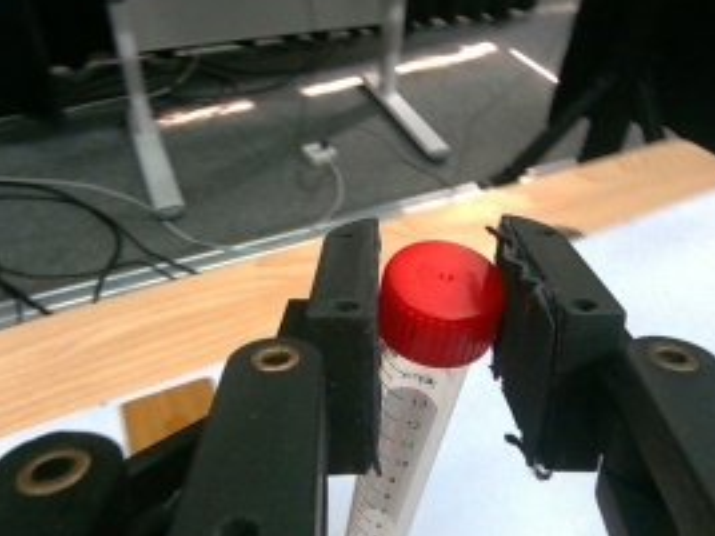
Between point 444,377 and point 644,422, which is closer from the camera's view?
point 644,422

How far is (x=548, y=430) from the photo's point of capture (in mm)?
77

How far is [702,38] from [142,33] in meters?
1.326

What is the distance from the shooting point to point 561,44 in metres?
2.264

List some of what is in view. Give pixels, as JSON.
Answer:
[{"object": "clear graduated tube", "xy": [425, 382]}]

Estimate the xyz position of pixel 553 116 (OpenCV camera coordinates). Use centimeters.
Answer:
(52.8, -40.9, 151.9)

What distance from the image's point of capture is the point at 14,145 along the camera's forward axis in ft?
5.190

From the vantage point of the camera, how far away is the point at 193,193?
4.801 ft

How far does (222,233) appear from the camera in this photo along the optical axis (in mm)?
1360

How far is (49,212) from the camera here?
1400 mm

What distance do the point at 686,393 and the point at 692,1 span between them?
1.475 m

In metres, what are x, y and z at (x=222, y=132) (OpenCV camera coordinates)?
(-0.383, -0.390, 1.666)

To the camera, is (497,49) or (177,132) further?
(497,49)

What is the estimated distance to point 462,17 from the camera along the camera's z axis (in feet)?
7.585

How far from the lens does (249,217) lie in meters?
1.404

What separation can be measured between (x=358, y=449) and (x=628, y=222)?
18.86 inches

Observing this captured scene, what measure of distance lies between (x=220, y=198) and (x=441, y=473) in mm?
1244

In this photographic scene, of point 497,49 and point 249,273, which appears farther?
point 497,49
